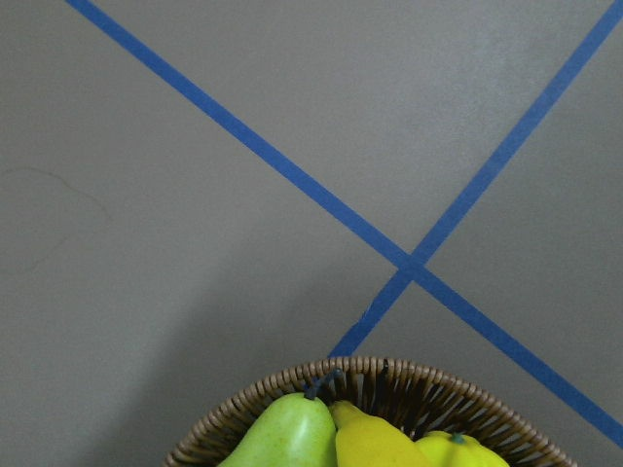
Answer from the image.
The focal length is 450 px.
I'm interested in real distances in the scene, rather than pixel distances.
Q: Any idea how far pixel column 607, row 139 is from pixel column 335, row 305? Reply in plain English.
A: 18.9cm
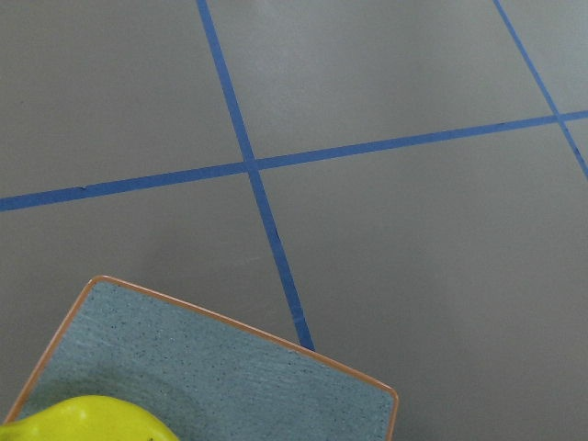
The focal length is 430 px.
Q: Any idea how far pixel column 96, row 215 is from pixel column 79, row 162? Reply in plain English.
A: 4.6cm
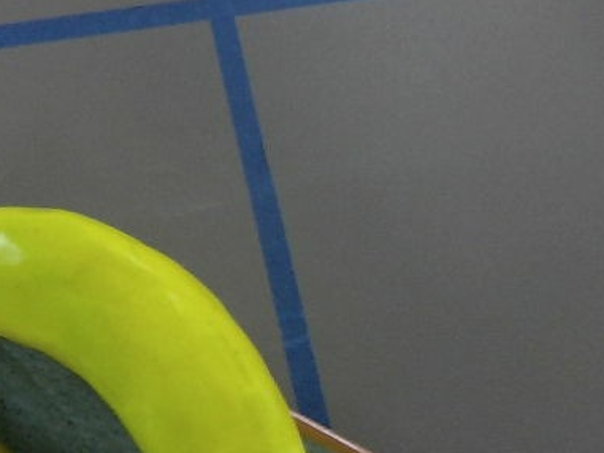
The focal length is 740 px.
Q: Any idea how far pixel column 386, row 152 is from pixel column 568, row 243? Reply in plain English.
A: 8.7cm
